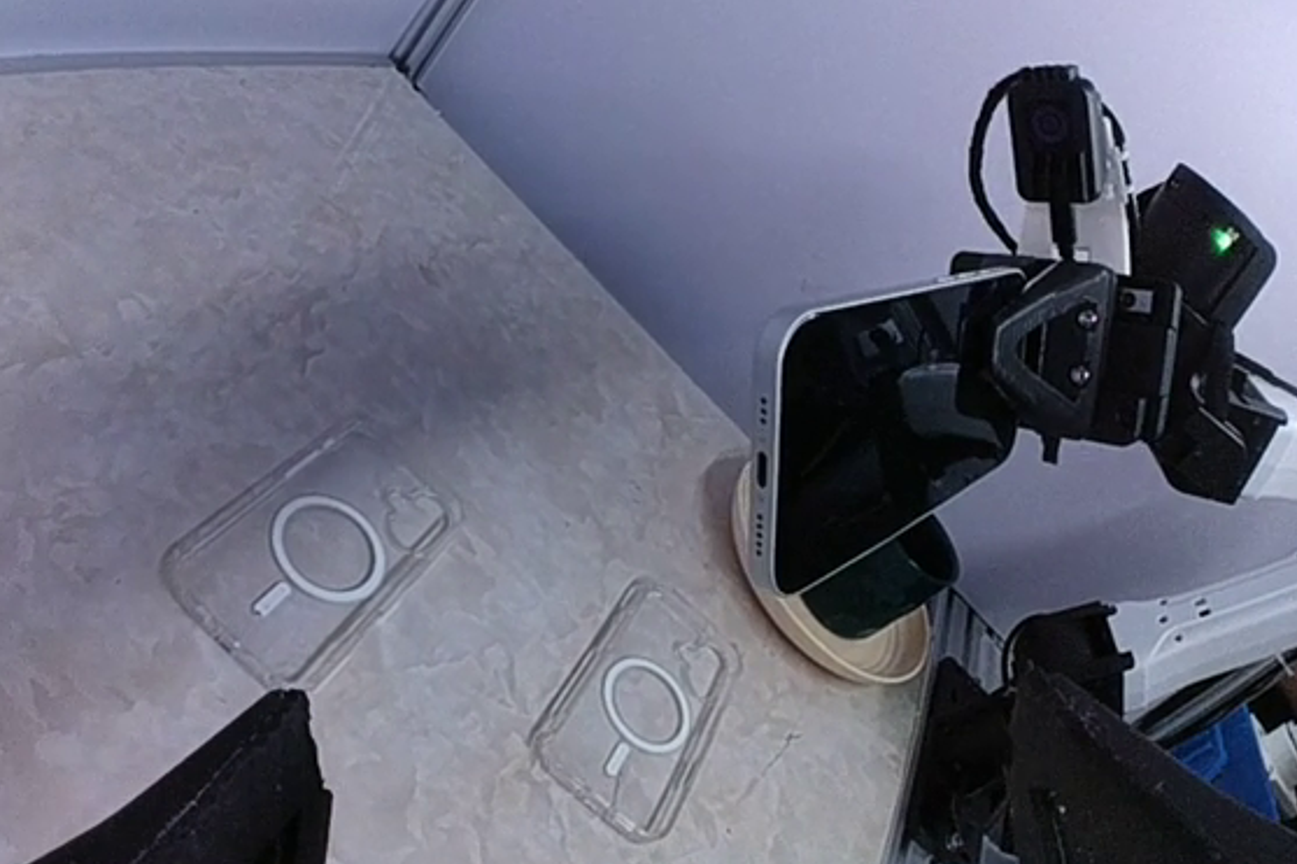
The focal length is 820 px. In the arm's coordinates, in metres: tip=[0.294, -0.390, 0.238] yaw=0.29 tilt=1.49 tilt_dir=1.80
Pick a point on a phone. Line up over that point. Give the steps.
Phone: pixel (862, 436)
Going straight down, the gripper lands: below the picture
Gap right in the picture ≈ 0.060 m
Gap up in the picture ≈ 0.100 m
Picture right, in the arm's axes = (cos(yaw), sin(yaw)) = (cos(0.29), sin(0.29)) = (0.958, 0.286)
Picture up, in the arm's axes = (-sin(yaw), cos(yaw)) = (-0.286, 0.958)
Move = gap right × picture right + gap up × picture up = 0.060 × (0.958, 0.286) + 0.100 × (-0.286, 0.958) = (0.029, 0.113) m
Target = tip + move = (0.294, -0.390) + (0.029, 0.113) = (0.323, -0.277) m
Length of the move = √(0.029² + 0.113²) = 0.117 m
Lined up to begin with (within 0.02 m)? 0.117 ≥ 0.02, so no
